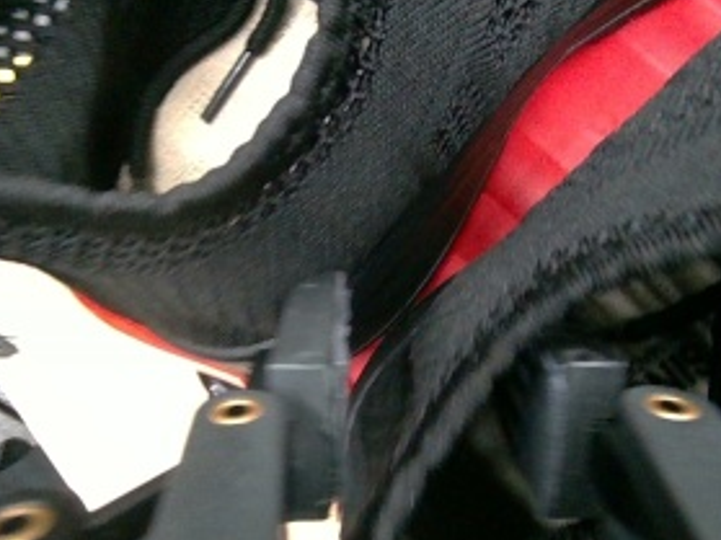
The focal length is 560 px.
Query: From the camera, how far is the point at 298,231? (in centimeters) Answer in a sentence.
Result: In this image, the depth of the point at 298,231 is roughly 9.4 centimeters.
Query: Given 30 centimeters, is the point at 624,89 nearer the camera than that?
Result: yes
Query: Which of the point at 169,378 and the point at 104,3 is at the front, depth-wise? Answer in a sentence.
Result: Comparing how far the point at 169,378 and the point at 104,3 are from the camera, the nearer is the point at 104,3.
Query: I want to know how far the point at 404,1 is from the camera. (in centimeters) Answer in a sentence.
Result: Judging by eye, the point at 404,1 is 7.7 centimeters from the camera.
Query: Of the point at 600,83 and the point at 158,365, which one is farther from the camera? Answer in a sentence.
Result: Measured from the camera, the farther of the point at 158,365 and the point at 600,83 is the point at 158,365.
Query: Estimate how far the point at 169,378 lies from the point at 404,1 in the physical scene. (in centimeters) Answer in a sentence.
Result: A straight line from the point at 404,1 to the point at 169,378 would be 45.8 centimeters long.
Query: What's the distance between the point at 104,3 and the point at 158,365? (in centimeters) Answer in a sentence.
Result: The point at 158,365 lies at a distance from the point at 104,3 of about 42.4 centimeters.
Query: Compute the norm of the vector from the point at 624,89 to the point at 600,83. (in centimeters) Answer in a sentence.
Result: The point at 624,89 and the point at 600,83 sit about 0.6 centimeters from each other.
